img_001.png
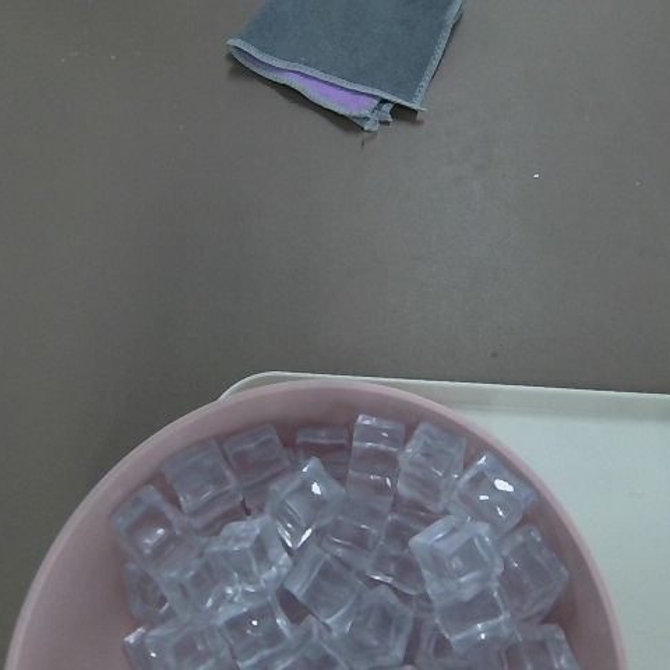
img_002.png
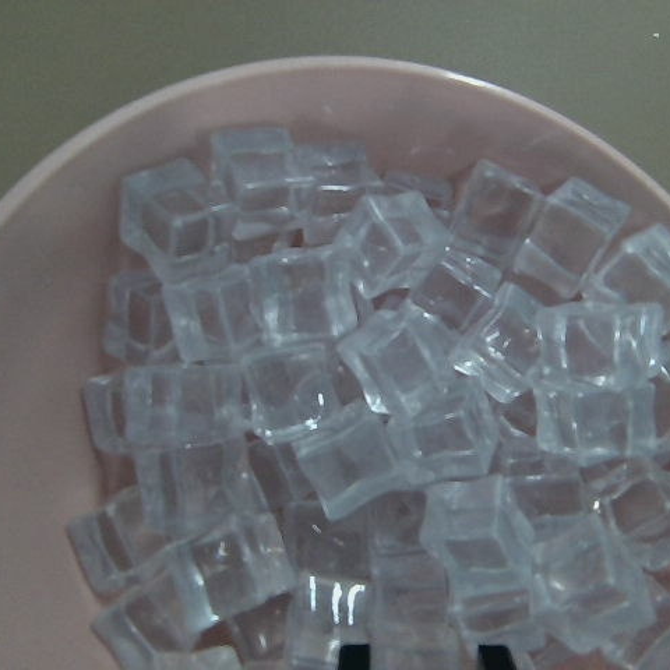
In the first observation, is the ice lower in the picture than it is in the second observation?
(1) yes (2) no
1
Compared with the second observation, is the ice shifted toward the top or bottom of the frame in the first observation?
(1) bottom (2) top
1
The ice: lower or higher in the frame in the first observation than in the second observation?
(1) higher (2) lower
2
